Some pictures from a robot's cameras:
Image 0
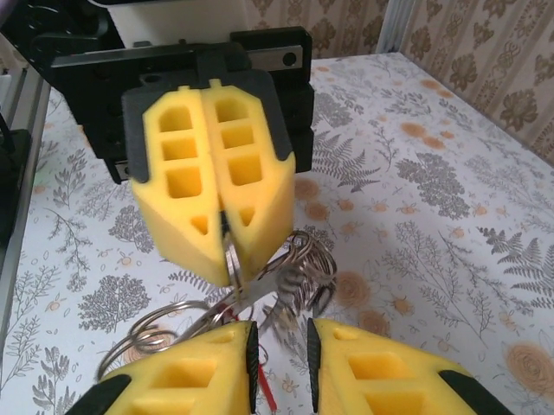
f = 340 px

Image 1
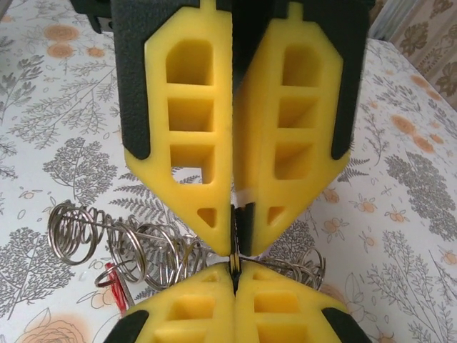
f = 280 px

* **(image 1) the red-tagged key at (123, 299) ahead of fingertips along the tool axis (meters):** 0.064
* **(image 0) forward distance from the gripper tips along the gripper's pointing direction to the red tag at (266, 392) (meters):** 0.112
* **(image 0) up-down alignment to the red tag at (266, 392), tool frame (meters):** down 0.176
